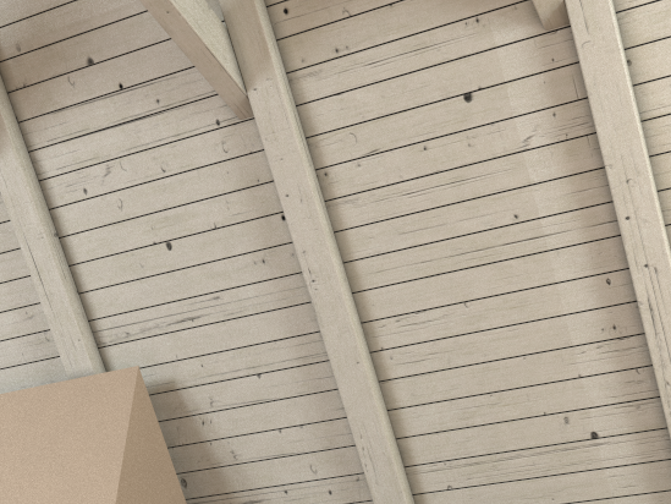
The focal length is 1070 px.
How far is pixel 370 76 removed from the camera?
196 centimetres

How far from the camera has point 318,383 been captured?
215cm

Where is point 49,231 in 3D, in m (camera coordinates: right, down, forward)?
(-0.59, -0.04, 2.25)

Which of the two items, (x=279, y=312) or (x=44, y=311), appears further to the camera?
(x=44, y=311)

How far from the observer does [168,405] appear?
2.29 meters

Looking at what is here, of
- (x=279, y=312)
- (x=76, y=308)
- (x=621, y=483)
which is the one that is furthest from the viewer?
(x=76, y=308)

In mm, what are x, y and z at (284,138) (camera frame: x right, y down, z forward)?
(-93, -207, 2003)

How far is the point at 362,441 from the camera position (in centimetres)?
210

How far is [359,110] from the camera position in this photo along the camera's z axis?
198 cm

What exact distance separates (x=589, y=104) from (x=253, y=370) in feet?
2.81

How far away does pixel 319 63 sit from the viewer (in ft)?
6.53

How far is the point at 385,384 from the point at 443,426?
14cm

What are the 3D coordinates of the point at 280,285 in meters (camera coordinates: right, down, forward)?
(-0.11, 0.07, 2.12)

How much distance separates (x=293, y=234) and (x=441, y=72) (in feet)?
1.34

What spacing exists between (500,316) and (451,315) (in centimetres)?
9

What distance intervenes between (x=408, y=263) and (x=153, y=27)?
0.66 metres

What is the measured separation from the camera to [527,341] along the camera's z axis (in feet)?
6.46

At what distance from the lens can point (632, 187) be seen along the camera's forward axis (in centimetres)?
180

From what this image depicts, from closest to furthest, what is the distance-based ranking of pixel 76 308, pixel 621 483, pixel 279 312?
pixel 621 483, pixel 279 312, pixel 76 308

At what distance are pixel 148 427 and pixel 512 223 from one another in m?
0.85

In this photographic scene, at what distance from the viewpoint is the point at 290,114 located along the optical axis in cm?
199

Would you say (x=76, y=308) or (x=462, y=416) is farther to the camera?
(x=76, y=308)

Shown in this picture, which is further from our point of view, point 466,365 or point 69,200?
point 69,200
